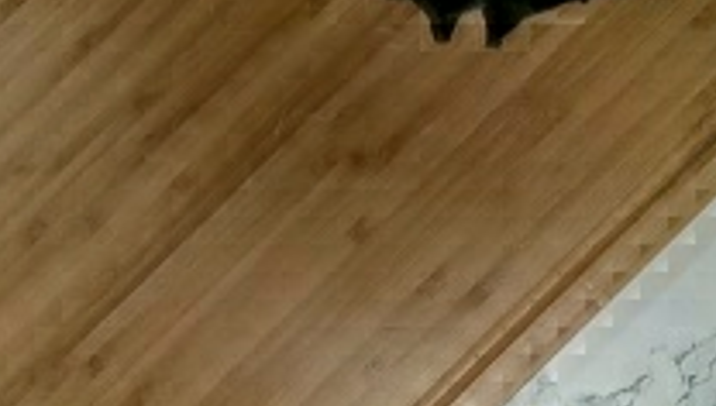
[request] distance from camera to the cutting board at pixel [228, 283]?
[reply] Roughly 16.8 inches from the viewpoint.
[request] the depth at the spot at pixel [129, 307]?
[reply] Maybe 16.9 inches.
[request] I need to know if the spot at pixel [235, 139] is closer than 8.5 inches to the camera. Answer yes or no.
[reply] No
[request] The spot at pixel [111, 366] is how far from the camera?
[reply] Roughly 16.7 inches from the viewpoint.
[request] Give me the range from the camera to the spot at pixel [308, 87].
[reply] That's 17.3 inches.
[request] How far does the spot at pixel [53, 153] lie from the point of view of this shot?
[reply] About 17.4 inches.
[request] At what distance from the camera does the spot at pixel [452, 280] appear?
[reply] Its depth is about 16.7 inches.
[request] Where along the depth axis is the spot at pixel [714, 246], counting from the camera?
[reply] Around 17.3 inches.
